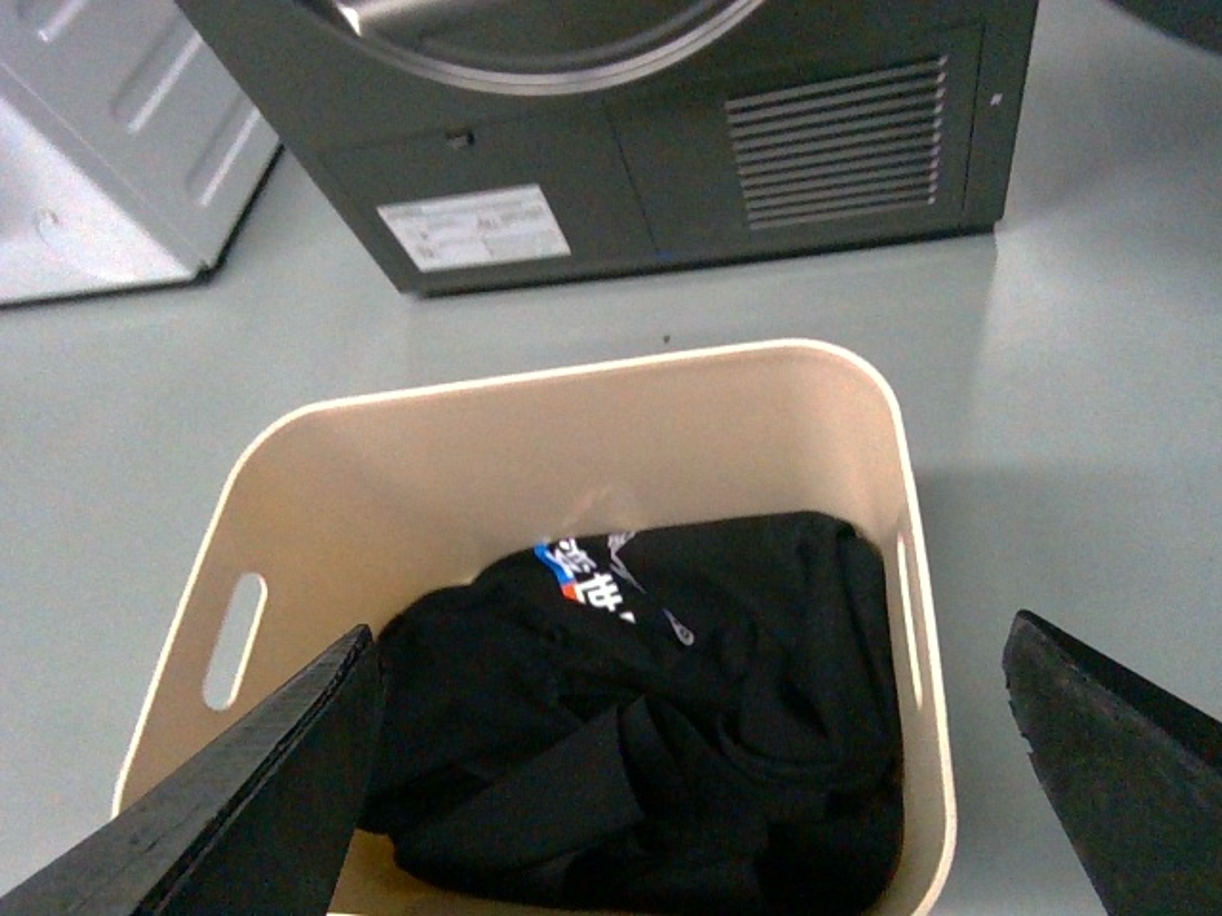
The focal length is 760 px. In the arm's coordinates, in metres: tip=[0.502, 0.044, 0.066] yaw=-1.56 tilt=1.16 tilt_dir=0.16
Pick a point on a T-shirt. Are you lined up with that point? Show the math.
T-shirt: pixel (669, 708)
Where the gripper would land if lowered straight down: (852, 911)
Error right in the image: about -0.084 m
Error up in the image: about 0.099 m
Image right, in the arm's axes = (cos(yaw), sin(yaw)) = (cos(-1.56), sin(-1.56)) = (0.011, -1.000)
Image up, in the arm's axes = (-sin(yaw), cos(yaw)) = (1.000, 0.011)
Move = error right * image right + error up * image up = -0.084 * (0.011, -1.000) + 0.099 * (1.000, 0.011) = (0.098, 0.085) m
Target = tip + move = (0.502, 0.044) + (0.098, 0.085) = (0.600, 0.129) m
Distance to move = sqrt(0.098^2 + 0.085^2) = 0.130 m
Lined up (within 0.02 m)? 0.130 >= 0.02, so no
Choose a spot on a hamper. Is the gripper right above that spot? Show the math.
Hamper: pixel (688, 640)
Where the gripper would land if lowered straight down: (852, 911)
Error right in the image: about -0.073 m
Error up in the image: about 0.145 m
Image right, in the arm's axes = (cos(yaw), sin(yaw)) = (cos(-1.56), sin(-1.56)) = (0.011, -1.000)
Image up, in the arm's axes = (-sin(yaw), cos(yaw)) = (1.000, 0.011)
Move = error right * image right + error up * image up = -0.073 * (0.011, -1.000) + 0.145 * (1.000, 0.011) = (0.144, 0.075) m
Target = tip + move = (0.502, 0.044) + (0.144, 0.075) = (0.646, 0.119) m
Distance to move = sqrt(0.144^2 + 0.075^2) = 0.162 m
Lined up (within 0.02 m)? 0.162 >= 0.02, so no
